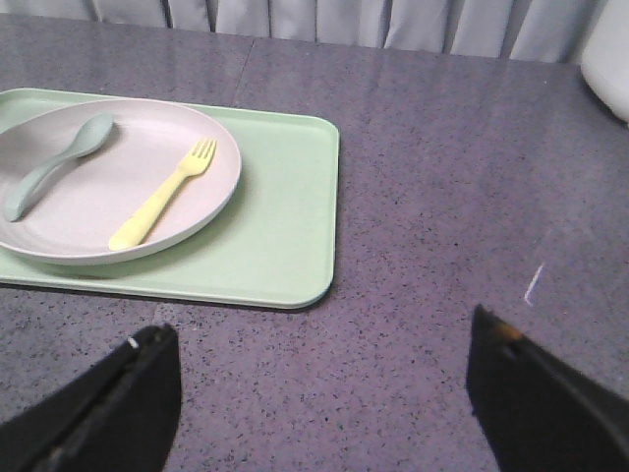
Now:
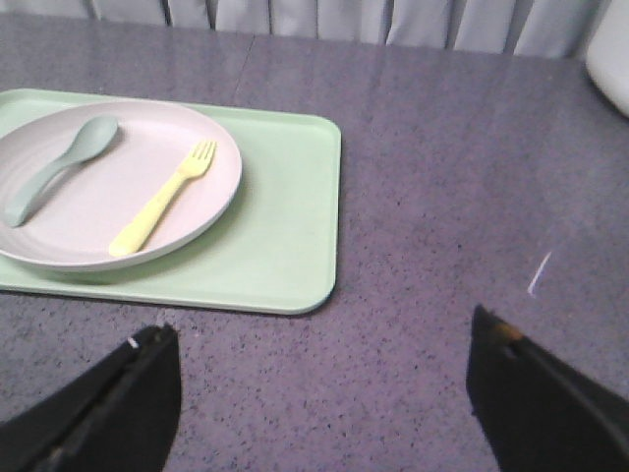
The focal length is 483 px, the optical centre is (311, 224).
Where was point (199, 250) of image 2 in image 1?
[197, 246]
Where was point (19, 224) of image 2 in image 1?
[17, 218]
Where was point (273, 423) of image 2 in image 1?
[270, 416]
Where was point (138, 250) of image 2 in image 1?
[137, 244]
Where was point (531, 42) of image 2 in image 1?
[526, 48]
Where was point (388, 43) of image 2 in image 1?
[386, 47]
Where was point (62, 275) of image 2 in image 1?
[61, 269]
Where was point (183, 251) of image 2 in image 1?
[182, 247]
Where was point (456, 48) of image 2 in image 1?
[453, 52]
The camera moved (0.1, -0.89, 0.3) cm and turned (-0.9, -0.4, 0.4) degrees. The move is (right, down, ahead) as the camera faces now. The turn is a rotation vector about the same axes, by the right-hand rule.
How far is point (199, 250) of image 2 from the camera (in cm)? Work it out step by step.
Match in image 1: (197, 246)
Lens distortion: small
Corrected for the turn = (197, 246) rotated by (0.9, 0.4, -0.4) degrees = (201, 239)
Shift in y = 239 − 250 = -11 px
Pixels from centre = 239 − 224 = 15 px
Depth = (focal length × move down − pixels from centre × move ahead) ÷ shift = (483 × (-0.89) − 15 × 0.3) ÷ (-11) = (-429.87 − 4.5) ÷ (-11) = -434.37 ÷ (-11) = 39.5 cm
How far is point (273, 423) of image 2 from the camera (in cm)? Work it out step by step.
Match in image 1: (270, 416)
Lens distortion: small
Corrected for the turn = (270, 416) rotated by (0.9, 0.4, -0.4) degrees = (275, 407)
Shift in y = 407 − 423 = -16 px
Pixels from centre = 407 − 224 = 183 px
Depth = (focal length × move down − pixels from centre × move ahead) ÷ shift = (483 × (-0.89) − 183 × 0.3) ÷ (-16) = (-429.87 − 54.9) ÷ (-16) = -484.77 ÷ (-16) = 30.3 cm
